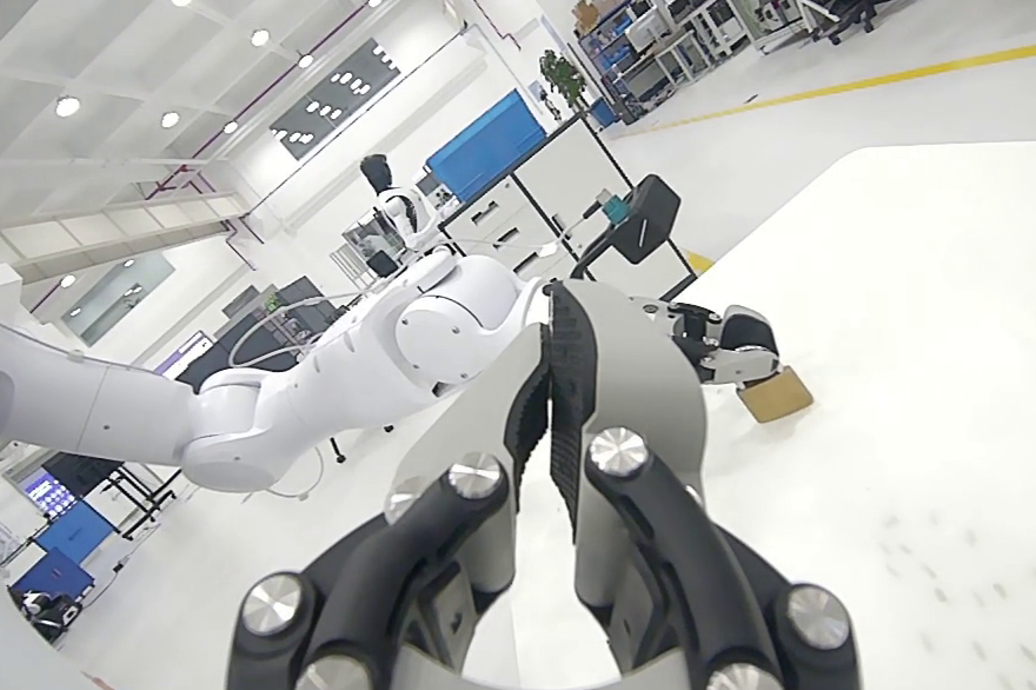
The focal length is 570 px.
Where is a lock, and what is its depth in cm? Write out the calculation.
Location: (778, 397)
Edge pixels: (748, 409), (803, 384)
Apparent size = √((803 - 748)² + (409 - 384)²) = 60 px
Real size ≈ 4.2 cm
Distance = focal length · real size / apparent size = 570 · 4.2 / 60 = 39.9 cm
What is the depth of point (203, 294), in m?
5.77
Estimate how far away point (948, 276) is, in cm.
41.7
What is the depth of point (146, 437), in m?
0.52
